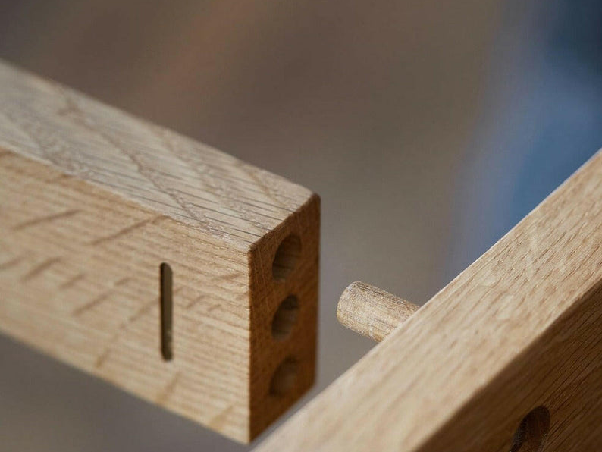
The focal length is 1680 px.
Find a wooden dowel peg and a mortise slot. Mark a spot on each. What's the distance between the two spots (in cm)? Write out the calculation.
Wooden dowel peg: at (372, 310), depth: about 29.9 cm
Mortise slot: at (167, 311), depth: about 31.2 cm
Offset in the image plane: about 3.8 cm
Depth offset = 31.2 - 29.9 = 1.3 cm
Distance = sqrt(offset in the image plane^2 + depth offset^2) = sqrt(3.8^2 + 1.3^2) = 4.0 cm
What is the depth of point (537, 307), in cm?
26.5
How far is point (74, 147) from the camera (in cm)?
30.9
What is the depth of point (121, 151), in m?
0.309
